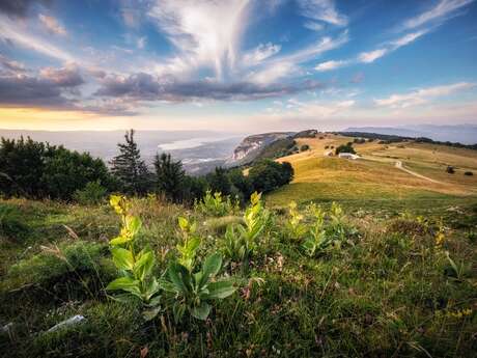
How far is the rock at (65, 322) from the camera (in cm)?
192.3
